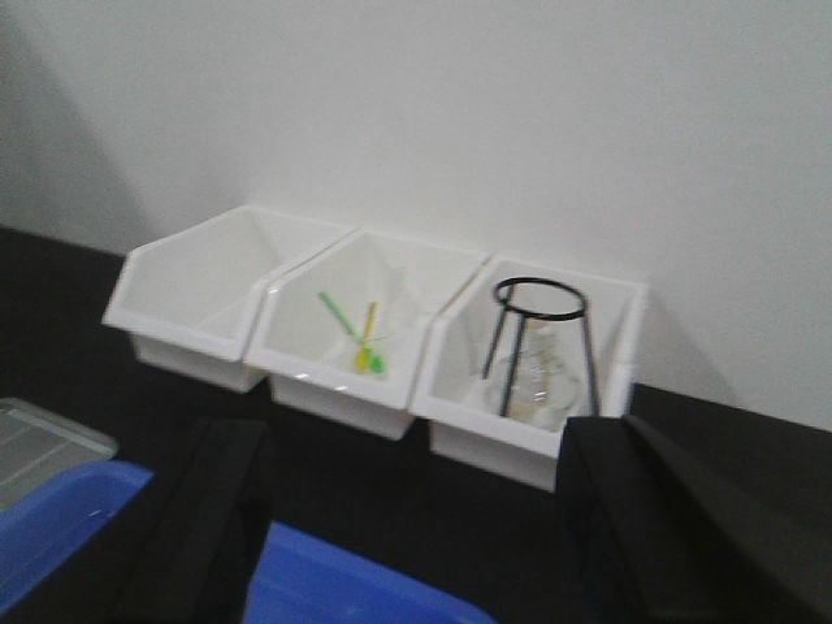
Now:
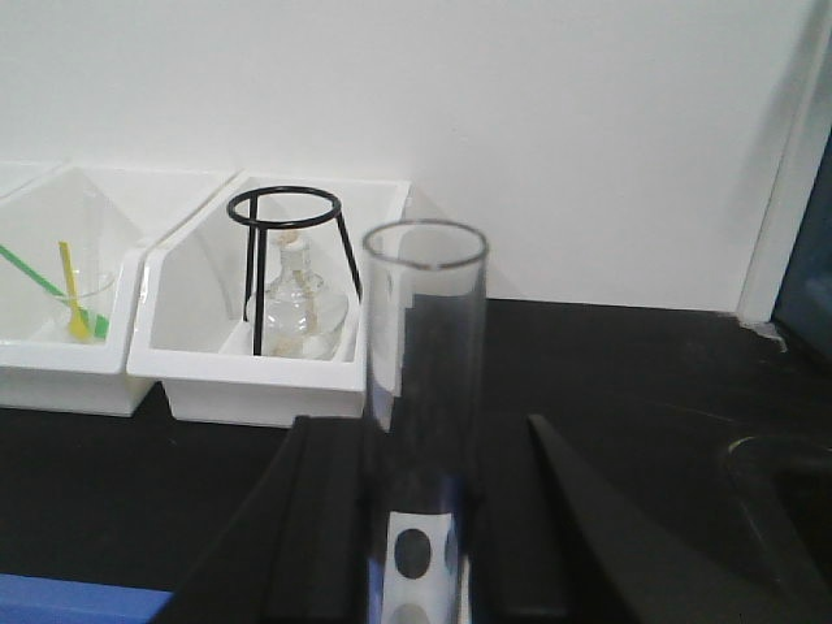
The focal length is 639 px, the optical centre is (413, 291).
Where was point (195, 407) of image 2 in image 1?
[450, 447]
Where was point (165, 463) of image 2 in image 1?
[422, 487]
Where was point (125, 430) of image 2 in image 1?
[395, 452]
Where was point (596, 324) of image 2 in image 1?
[813, 448]
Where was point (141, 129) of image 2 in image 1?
[425, 211]
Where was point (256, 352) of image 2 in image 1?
[503, 414]
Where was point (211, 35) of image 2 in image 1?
[498, 147]
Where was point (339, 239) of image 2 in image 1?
[580, 331]
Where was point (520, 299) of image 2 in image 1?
[736, 408]
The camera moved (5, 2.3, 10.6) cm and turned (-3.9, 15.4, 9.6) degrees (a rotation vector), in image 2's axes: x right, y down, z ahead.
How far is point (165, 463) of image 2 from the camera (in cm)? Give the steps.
Match in image 1: (422, 487)
Lens distortion: small
Corrected for the turn = (422, 487) rotated by (3.9, -15.4, -9.6) degrees = (279, 455)
Parallax in x = 279 - 165 = 114 px
Pixels from centre = 279 - 413 = -134 px
Depth = (focal length * move right - pixels from centre * move ahead) / parallax = (639 * 5 - (-134) * 10.6) / 114 = (3195 - (-1420.4)) / 114 = 4615.4 / 114 = 40.5 cm
